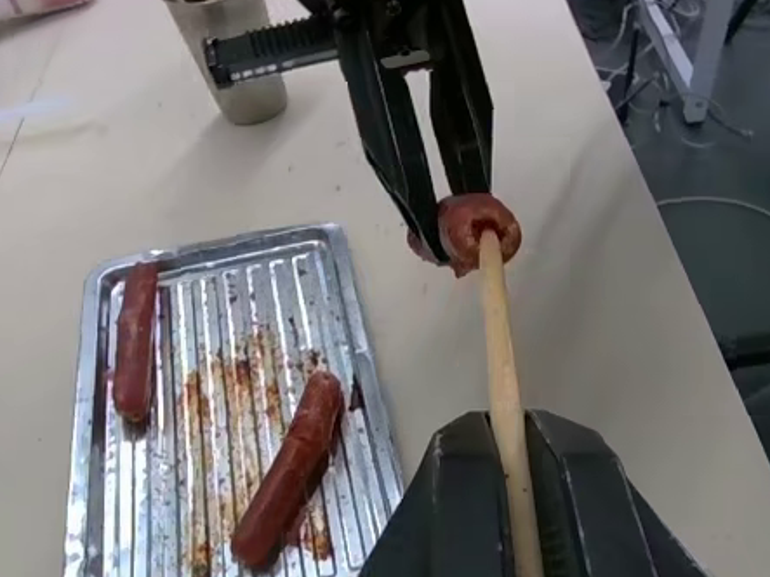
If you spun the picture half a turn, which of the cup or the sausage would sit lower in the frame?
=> The cup
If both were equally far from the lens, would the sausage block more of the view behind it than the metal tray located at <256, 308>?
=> No
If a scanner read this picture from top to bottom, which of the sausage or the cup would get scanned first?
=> The cup
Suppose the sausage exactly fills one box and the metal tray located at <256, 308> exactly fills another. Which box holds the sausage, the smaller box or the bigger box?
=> The smaller box
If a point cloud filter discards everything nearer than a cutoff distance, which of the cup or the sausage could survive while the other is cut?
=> The cup
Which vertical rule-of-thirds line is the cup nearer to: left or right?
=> Left
